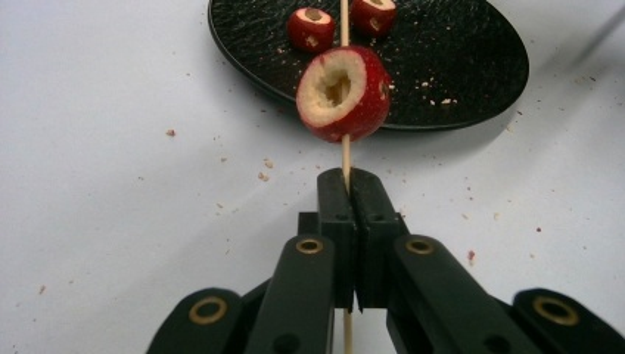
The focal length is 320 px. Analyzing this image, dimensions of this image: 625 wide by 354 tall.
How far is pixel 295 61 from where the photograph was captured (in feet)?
0.63

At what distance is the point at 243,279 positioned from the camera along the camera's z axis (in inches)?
4.94

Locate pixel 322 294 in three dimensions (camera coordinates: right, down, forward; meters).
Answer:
(0.002, 0.021, 0.057)

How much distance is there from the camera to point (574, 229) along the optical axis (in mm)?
158

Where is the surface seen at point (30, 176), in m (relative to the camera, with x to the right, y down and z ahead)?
(-0.125, 0.000, 0.140)

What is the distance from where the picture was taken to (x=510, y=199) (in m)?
0.16

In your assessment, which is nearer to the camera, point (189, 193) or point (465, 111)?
point (189, 193)

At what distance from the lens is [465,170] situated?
0.17 m

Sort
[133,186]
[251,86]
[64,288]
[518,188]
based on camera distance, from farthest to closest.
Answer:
[251,86] → [518,188] → [133,186] → [64,288]

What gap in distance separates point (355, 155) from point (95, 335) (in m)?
0.13

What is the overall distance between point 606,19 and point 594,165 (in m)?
0.22

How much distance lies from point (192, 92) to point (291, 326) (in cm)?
16.5

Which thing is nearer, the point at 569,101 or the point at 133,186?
the point at 133,186

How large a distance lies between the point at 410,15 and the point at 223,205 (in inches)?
8.16

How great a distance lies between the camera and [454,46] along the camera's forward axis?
224 mm

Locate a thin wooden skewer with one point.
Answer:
(342, 22)

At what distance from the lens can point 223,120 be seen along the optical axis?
6.82 inches

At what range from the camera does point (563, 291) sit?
5.43 inches
